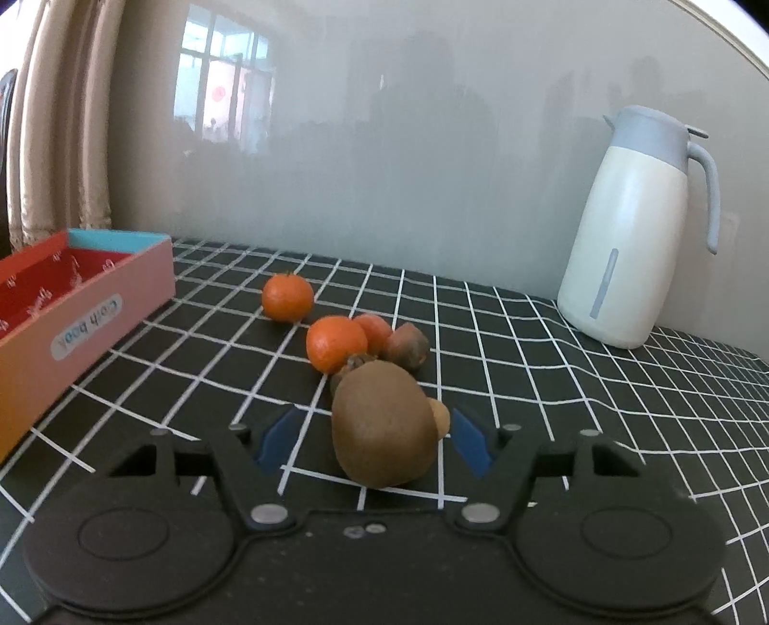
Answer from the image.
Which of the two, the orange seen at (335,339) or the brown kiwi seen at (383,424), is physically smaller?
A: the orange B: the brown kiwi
A
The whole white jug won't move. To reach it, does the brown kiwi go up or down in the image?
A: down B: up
B
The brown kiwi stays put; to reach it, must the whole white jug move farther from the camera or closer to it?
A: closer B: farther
A
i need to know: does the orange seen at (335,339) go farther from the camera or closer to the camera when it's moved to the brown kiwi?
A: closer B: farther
A
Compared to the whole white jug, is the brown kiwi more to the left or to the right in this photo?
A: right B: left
B
